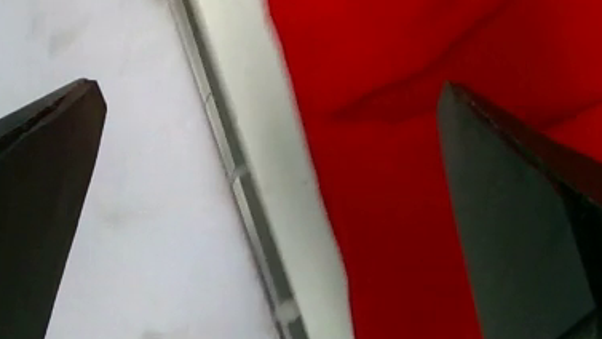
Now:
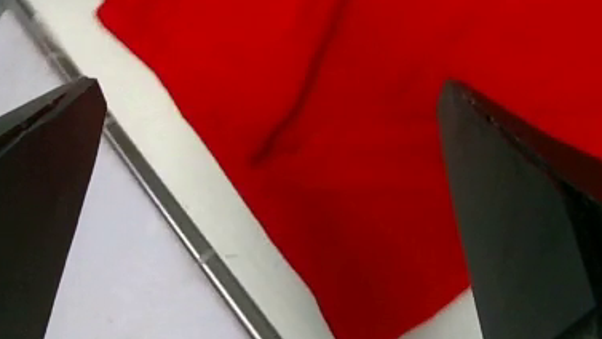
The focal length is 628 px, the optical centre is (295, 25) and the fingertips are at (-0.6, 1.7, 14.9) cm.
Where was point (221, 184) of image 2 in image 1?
[286, 115]
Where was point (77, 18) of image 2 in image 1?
out of view
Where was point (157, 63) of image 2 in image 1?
out of view
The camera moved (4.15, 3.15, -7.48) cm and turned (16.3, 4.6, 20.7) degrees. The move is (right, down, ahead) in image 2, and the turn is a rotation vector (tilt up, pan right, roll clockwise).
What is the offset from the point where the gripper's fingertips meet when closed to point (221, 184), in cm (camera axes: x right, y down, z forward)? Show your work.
Same point in image 1: (286, 115)
Lens distortion: small
Without the rotation = (286, 115) rotated by (-16.3, -4.6, -20.7) degrees = (303, 314)
Parallax in y = 314 - 184 = 130 px
Pixels from centre = 314 - 25 = 289 px
Depth = (focal length · move down - pixels from centre · move ahead) / parallax = (628 · 3.15 - 289 · (-7.48)) / 130 = (1978.2 - (-2161.72)) / 130 = 4139.92 / 130 = 31.8 cm
Right of the camera = (x - centre x) · depth / focal length = (221 - 295) · 31.8 / 628 = -3.7 cm
Down from the camera = (y - centre y) · depth / focal length = (184 - 25) · 31.8 / 628 = 8.1 cm
Offset = (right, down, depth) - fingertips = (-3.7, 8.1, 31.8) - (-0.6, 1.7, 14.9) = (-3.1, 6.4, 16.9) cm
Would the fingertips close on that exact spot? no
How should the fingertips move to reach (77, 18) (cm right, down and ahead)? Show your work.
Same point in image 1: out of view, so can't triangulate
Depth ≈ 36.8 cm
Right of the camera = (x - centre x) · depth / focal length = (77 - 295) · 36.8 / 628 = -12.8 cm
Down from the camera = (y - centre y) · depth / focal length = (18 - 25) · 36.8 / 628 = -0.4 cm
Offset = (right, down, depth) - fingertips = (-12.8, -0.4, 36.8) - (-0.6, 1.7, 14.9) = (-12.2, -2.1, 21.9) cm
Would the fingertips close on that exact spot? no
